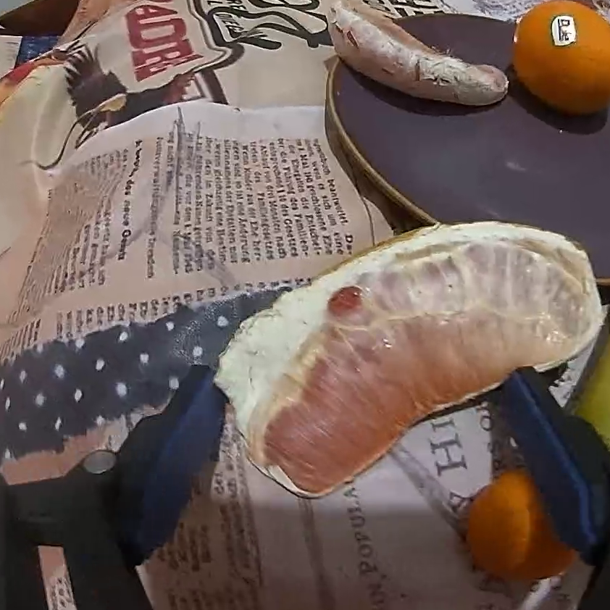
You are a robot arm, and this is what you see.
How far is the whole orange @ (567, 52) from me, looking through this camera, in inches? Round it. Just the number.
7
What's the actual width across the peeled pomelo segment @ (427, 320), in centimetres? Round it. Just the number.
5
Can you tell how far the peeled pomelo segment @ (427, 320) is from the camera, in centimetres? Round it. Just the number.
12
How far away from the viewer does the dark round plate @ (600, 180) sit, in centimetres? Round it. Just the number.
20
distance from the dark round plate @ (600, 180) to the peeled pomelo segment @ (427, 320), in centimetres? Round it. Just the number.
14
